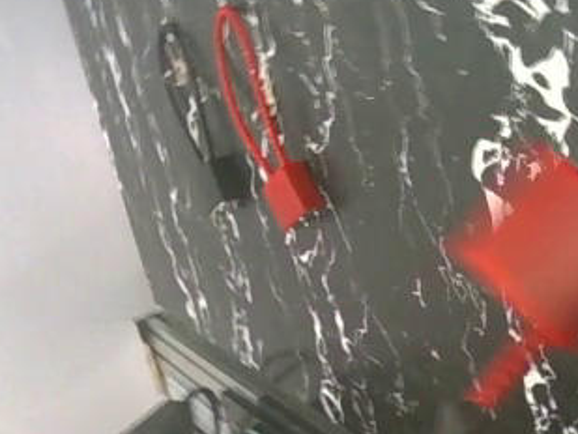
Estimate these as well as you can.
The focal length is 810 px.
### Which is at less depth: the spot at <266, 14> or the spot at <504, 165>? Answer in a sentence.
The spot at <504, 165> is in front.

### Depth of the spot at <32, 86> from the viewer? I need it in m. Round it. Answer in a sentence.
The depth is 0.86m.

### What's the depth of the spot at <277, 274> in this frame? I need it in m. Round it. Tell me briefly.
Roughly 0.57m.

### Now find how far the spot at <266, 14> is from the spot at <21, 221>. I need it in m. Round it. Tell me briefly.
~0.50m

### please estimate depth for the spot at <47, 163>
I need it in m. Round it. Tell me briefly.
Estimated at 0.87m.

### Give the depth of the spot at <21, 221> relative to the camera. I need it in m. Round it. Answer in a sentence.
I'd estimate 0.87m.

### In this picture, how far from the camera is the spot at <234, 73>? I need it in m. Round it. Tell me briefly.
Roughly 0.52m.

